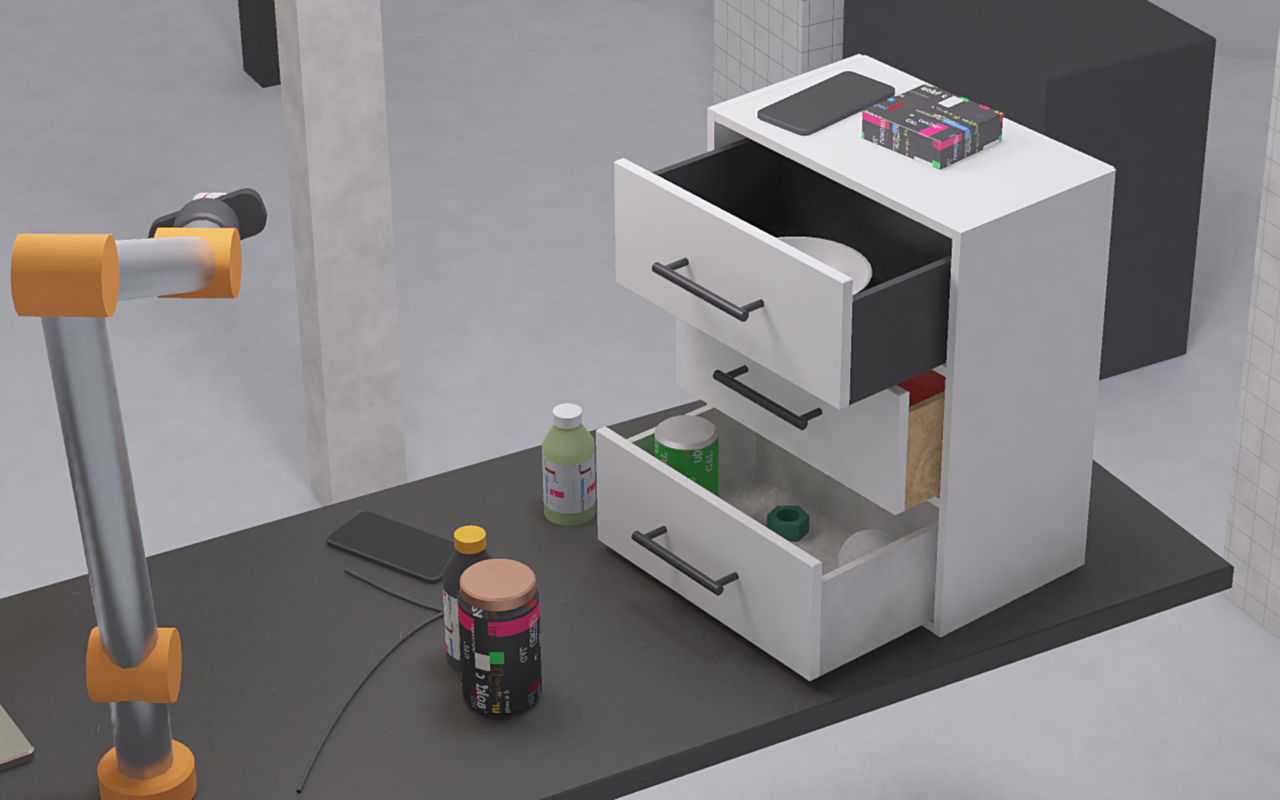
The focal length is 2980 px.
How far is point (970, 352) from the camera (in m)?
2.81
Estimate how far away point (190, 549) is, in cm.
311.2
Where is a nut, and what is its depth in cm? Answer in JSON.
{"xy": [788, 522], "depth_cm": 308.5}
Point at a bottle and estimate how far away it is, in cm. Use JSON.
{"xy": [568, 468], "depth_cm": 311.0}
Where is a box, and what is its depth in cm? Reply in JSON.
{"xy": [932, 126], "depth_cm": 286.4}
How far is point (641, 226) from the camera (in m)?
2.90
